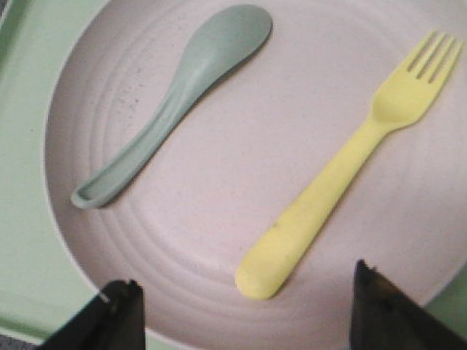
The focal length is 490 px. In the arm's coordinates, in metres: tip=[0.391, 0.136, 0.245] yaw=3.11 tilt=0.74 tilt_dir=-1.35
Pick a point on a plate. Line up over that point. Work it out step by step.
Plate: pixel (350, 10)
Spot straight below the gripper: (299, 334)
Error right in the picture: about 0.036 m
Error up in the picture: about 0.169 m
Picture right, in the arm's axes = (cos(yaw), sin(yaw)) = (cos(3.11), sin(3.11)) = (-1.000, 0.032)
Picture up, in the arm's axes = (-sin(yaw), cos(yaw)) = (-0.032, -1.000)
Move = error right * picture right + error up * picture up = 0.036 * (-1.000, 0.032) + 0.169 * (-0.032, -1.000) = (-0.041, -0.168) m
Target = tip + move = (0.391, 0.136) + (-0.041, -0.168) = (0.350, -0.032) m
Length of the move = sqrt((-0.041)^2 + (-0.168)^2) = 0.173 m
Lined up before moving (within 0.02 m)? 0.173 >= 0.02, so no
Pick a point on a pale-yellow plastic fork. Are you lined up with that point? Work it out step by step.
Pale-yellow plastic fork: pixel (410, 90)
Spot straight below the gripper: (299, 334)
Error right in the picture: about 0.060 m
Error up in the picture: about 0.116 m
Picture right, in the arm's axes = (cos(yaw), sin(yaw)) = (cos(3.11), sin(3.11)) = (-1.000, 0.032)
Picture up, in the arm's axes = (-sin(yaw), cos(yaw)) = (-0.032, -1.000)
Move = error right * picture right + error up * picture up = 0.060 * (-1.000, 0.032) + 0.116 * (-0.032, -1.000) = (-0.064, -0.114) m
Target = tip + move = (0.391, 0.136) + (-0.064, -0.114) = (0.327, 0.022) m
Length of the move = sqrt((-0.064)^2 + (-0.114)^2) = 0.131 m
Lined up (within 0.02 m)? 0.131 >= 0.02, so no
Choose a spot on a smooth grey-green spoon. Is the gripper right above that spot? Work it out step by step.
Smooth grey-green spoon: pixel (230, 37)
Spot straight below the gripper: (299, 334)
Error right in the picture: about -0.028 m
Error up in the picture: about 0.154 m
Picture right, in the arm's axes = (cos(yaw), sin(yaw)) = (cos(3.11), sin(3.11)) = (-1.000, 0.032)
Picture up, in the arm's axes = (-sin(yaw), cos(yaw)) = (-0.032, -1.000)
Move = error right * picture right + error up * picture up = -0.028 * (-1.000, 0.032) + 0.154 * (-0.032, -1.000) = (0.023, -0.155) m
Target = tip + move = (0.391, 0.136) + (0.023, -0.155) = (0.414, -0.019) m
Length of the move = sqrt(0.023^2 + (-0.155)^2) = 0.157 m
Lined up (within 0.02 m)? 0.157 >= 0.02, so no
